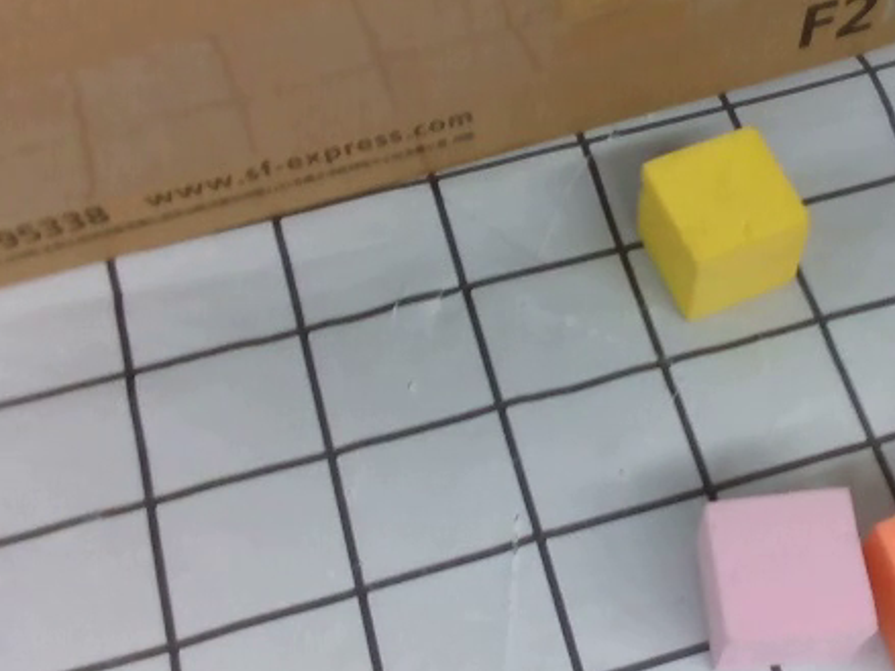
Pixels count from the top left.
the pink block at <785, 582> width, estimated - 4.0cm
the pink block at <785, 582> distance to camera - 29.9cm
